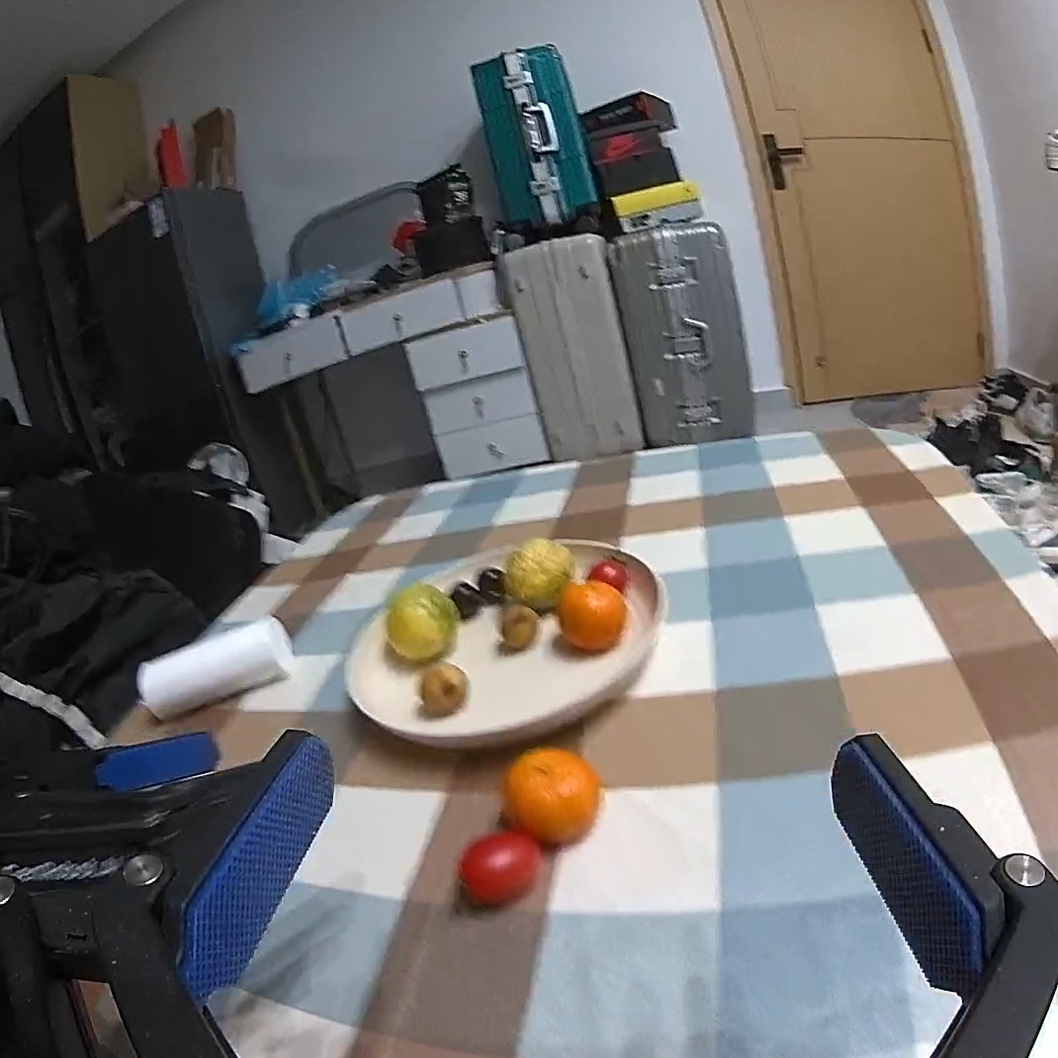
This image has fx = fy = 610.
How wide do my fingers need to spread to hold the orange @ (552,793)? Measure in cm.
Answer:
Close to 4.0 centimetres.
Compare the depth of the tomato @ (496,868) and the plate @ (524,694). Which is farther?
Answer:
The plate is deeper.
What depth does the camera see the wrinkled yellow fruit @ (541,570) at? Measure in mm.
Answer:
Approximately 383 millimetres.
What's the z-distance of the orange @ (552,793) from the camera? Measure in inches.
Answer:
It's about 9.0 inches away.
